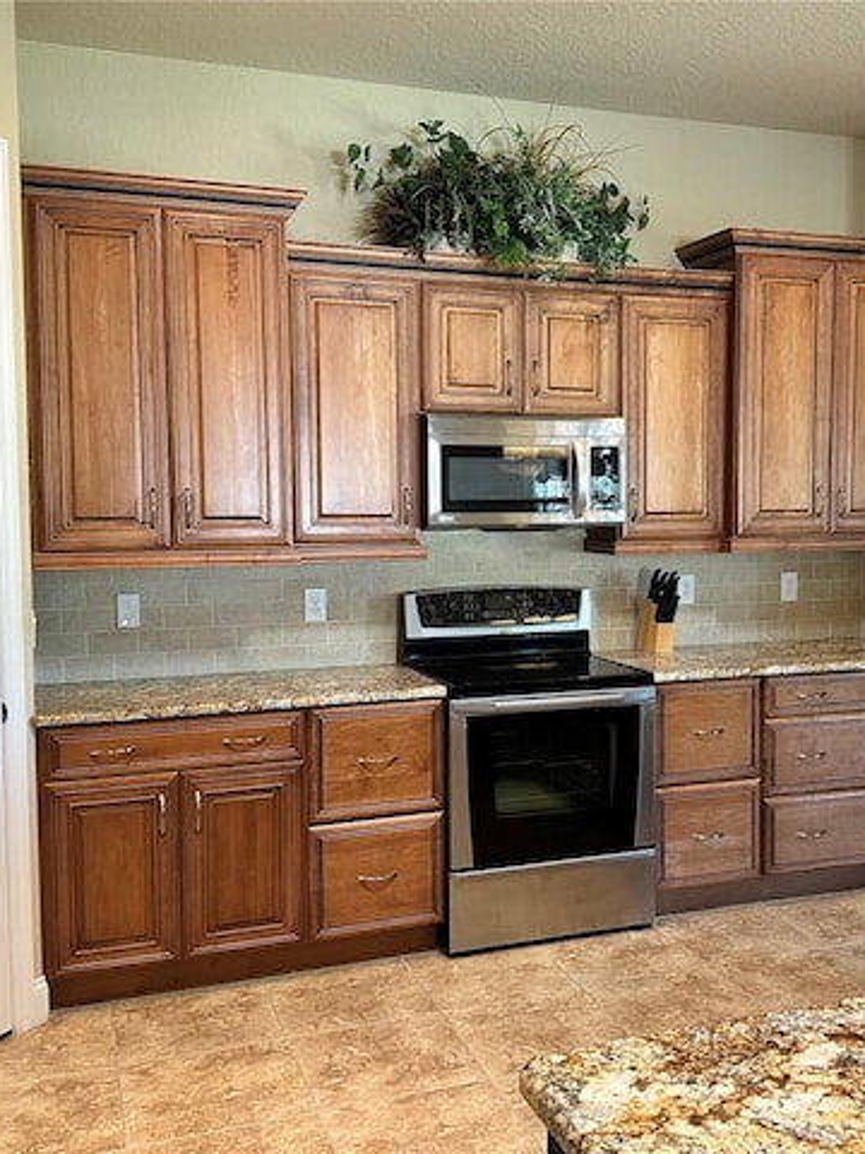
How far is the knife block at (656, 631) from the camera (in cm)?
460.5
